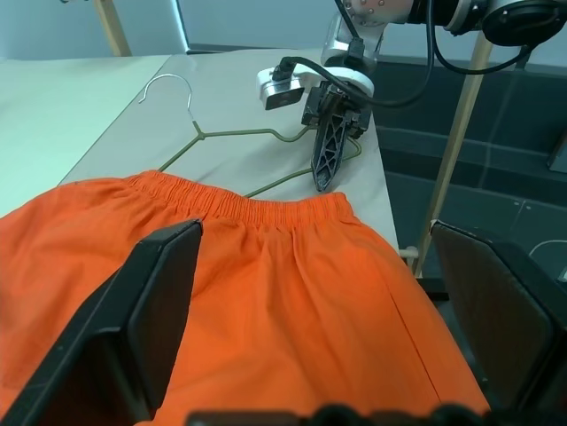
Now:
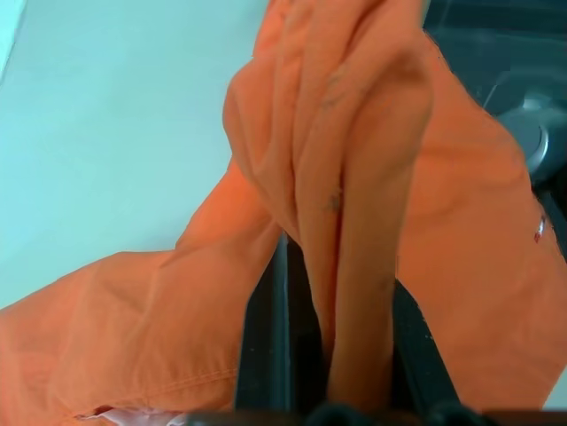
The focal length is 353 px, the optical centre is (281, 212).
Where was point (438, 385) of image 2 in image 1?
on the gripper
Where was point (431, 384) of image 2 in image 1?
on the gripper
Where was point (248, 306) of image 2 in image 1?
on the gripper
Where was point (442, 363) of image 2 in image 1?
on the gripper
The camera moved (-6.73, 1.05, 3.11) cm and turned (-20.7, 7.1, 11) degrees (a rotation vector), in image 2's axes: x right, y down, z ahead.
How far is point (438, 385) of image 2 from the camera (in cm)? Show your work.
Same point in image 1: it moves with the camera, so can't triangulate
Depth ≈ 5.7 cm
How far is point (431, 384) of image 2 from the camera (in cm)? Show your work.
Same point in image 1: it moves with the camera, so can't triangulate
Depth ≈ 5.7 cm
